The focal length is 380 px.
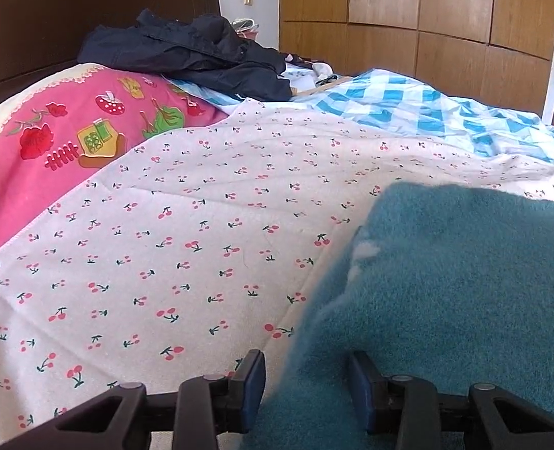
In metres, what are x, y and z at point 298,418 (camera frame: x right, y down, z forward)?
(0.007, 0.070, 0.125)

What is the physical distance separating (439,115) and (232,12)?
4.312 feet

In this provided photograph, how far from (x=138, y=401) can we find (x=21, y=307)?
0.762 ft

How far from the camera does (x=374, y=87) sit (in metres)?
1.05

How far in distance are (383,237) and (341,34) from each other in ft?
7.24

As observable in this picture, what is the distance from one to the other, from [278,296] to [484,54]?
221.3 centimetres

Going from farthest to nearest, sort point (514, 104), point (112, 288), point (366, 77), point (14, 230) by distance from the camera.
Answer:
point (514, 104), point (366, 77), point (14, 230), point (112, 288)

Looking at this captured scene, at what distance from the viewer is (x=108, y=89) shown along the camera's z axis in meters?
0.51

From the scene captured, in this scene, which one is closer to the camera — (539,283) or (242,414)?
(242,414)

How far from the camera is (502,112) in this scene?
94.3 cm

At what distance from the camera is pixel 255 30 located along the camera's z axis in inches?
58.49

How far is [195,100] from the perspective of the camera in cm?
66.5

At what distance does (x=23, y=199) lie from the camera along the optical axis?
34.6 cm

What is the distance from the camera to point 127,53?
0.60 metres

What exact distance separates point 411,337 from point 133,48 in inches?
26.21

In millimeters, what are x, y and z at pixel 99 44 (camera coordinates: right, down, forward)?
(-336, -348, 604)

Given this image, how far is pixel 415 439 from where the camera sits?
6.4cm

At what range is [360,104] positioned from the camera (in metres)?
0.81

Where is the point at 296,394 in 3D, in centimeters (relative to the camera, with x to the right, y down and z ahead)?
(0.7, 6.4, 13.5)

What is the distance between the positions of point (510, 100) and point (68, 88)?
2.24 meters

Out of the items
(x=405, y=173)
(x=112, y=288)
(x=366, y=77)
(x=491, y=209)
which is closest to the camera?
(x=491, y=209)

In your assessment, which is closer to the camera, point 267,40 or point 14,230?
point 14,230

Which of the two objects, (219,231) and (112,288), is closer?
(112,288)
